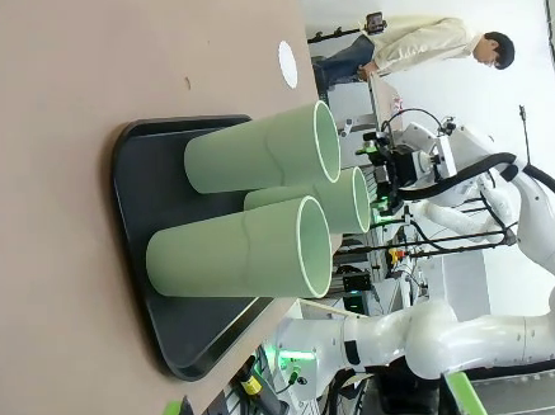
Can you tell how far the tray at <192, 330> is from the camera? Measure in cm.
46.1 cm
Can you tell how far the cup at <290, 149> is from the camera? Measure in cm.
42.2 cm
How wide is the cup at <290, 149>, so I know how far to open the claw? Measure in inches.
2.6 in
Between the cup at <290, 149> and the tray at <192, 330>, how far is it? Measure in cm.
21.3 cm
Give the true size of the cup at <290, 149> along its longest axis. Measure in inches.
6.5 in
